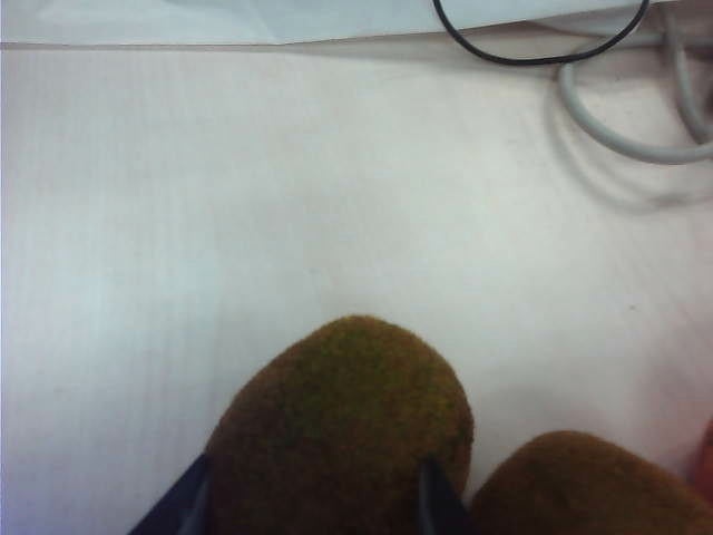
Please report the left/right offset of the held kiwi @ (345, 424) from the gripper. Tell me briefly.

Close to 0.2 inches right.

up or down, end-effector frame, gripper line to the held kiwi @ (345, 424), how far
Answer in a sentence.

You need 0.3 inches up.

